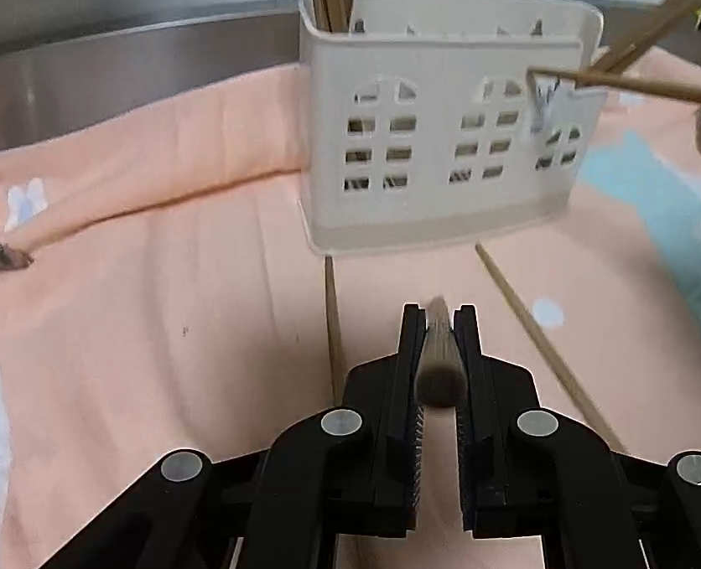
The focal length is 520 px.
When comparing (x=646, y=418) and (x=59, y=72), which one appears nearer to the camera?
(x=646, y=418)

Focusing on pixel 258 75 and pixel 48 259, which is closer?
pixel 48 259

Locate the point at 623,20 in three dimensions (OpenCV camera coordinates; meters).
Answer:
(0.251, -0.242, 0.387)

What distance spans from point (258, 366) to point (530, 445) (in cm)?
20.2

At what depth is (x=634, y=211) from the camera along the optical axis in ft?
1.174

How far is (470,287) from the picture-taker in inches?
11.96

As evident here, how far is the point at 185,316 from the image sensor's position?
0.280 meters

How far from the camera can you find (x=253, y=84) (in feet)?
1.059

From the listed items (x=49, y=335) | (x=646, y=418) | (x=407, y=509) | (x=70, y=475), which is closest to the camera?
(x=407, y=509)

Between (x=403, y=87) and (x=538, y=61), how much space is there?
75 mm

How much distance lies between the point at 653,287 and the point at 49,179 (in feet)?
1.384

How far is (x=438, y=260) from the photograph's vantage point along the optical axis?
1.044 ft

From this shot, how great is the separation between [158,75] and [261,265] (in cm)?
14.4

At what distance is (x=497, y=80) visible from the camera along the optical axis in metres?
0.242

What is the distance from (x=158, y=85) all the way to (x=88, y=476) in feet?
0.795

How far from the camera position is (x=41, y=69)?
0.902 ft

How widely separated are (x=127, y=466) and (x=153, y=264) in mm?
127

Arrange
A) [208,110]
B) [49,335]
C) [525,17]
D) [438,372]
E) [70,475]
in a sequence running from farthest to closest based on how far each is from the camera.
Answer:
[208,110]
[525,17]
[49,335]
[70,475]
[438,372]

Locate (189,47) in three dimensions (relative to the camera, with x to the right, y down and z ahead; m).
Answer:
(-0.110, -0.147, 0.299)

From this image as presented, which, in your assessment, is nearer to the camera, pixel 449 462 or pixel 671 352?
pixel 449 462

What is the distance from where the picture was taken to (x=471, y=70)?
0.235 meters

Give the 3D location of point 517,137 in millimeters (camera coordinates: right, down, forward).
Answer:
(96, -84, 279)

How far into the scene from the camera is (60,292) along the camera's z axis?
27.9cm
